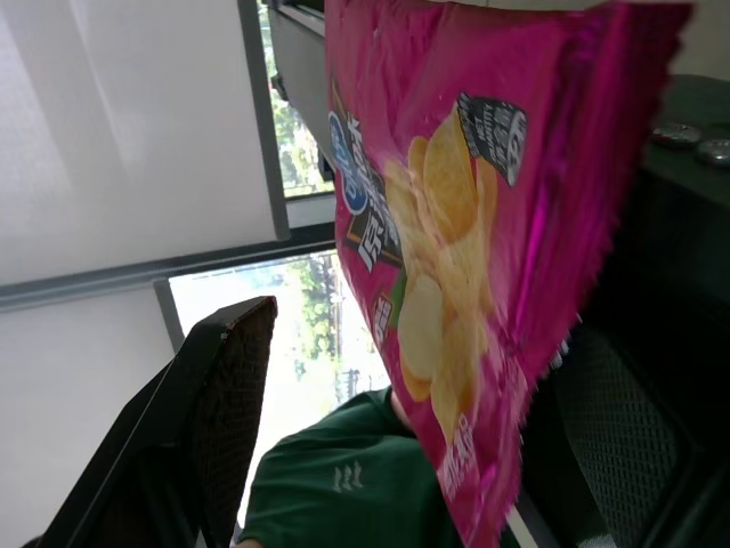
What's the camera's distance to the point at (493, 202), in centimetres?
7.2
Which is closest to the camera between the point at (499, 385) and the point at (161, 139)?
point at (499, 385)
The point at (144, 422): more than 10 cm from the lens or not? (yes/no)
No
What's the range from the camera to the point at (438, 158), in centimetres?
9.5
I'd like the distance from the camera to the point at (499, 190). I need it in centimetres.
6.9
